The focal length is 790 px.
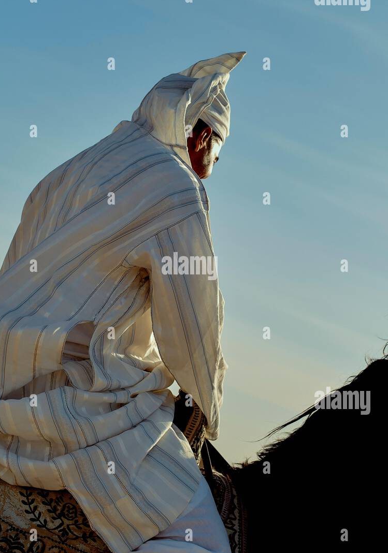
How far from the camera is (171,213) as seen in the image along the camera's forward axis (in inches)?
135

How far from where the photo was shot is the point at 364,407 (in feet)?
12.2

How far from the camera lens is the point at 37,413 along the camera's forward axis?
121 inches

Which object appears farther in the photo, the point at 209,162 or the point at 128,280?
the point at 209,162

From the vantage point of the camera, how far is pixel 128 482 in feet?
10.1

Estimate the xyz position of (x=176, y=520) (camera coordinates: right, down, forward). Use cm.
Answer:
(-7, 98, 315)

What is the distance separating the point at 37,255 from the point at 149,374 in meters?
0.70

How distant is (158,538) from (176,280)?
41.4 inches

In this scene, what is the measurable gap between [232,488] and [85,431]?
2.73 feet

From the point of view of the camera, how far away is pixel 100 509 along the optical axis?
3063mm

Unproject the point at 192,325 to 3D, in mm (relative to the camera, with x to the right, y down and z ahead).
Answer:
(-7, 209, 3354)

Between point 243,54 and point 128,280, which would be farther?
point 243,54

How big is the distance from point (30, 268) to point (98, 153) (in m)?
0.67

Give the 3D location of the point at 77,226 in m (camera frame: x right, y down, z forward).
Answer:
(-0.50, -0.22, 3.37)

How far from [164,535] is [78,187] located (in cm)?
154

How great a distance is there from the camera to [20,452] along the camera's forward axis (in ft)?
10.3

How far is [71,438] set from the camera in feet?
10.2

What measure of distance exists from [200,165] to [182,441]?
1.45m

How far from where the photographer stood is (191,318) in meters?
3.35

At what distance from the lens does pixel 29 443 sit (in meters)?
3.15
